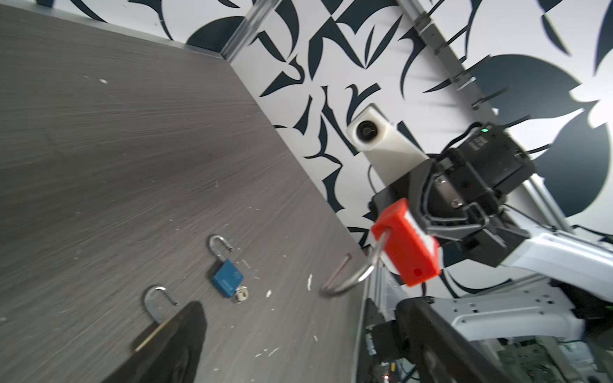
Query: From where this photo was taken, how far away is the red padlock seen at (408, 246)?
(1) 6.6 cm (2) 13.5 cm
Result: 2
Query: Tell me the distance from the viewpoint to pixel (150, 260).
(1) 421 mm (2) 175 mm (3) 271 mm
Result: 3
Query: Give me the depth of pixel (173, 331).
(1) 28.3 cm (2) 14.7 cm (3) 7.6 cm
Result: 3
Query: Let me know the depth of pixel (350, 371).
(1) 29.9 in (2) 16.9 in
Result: 2
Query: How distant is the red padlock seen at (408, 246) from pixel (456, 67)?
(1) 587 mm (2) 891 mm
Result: 1
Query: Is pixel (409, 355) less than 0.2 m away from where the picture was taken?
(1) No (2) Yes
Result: 1
